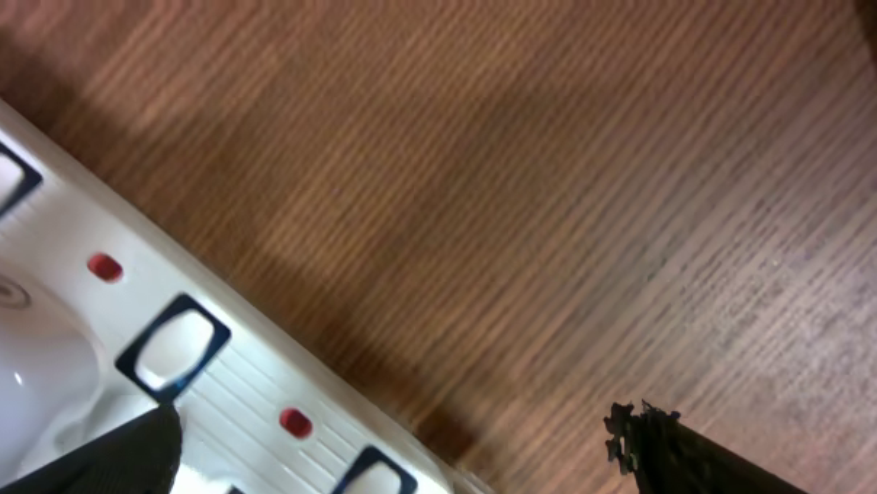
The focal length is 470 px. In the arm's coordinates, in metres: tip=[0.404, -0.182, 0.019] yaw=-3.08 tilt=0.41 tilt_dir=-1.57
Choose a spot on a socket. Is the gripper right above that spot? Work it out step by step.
Socket: at (238, 393)
Spot straight below the gripper: (404, 388)
Gap right in the picture ≈ -0.037 m
Gap up in the picture ≈ 0.005 m
Picture right, in the arm's axes = (cos(yaw), sin(yaw)) = (cos(-3.08), sin(-3.08)) = (-0.998, -0.062)
Picture up, in the arm's axes = (-sin(yaw), cos(yaw)) = (0.062, -0.998)
Move = gap right · picture right + gap up · picture up = -0.037 · (-0.998, -0.062) + 0.005 · (0.062, -0.998) = (0.037, -0.003) m
New position = tip + move = (0.404, -0.182) + (0.037, -0.003) = (0.441, -0.185) m
Distance to move = √(0.037² + (-0.003)²) = 0.037 m
Lined up (within 0.02 m)? 0.037 ≥ 0.02, so no
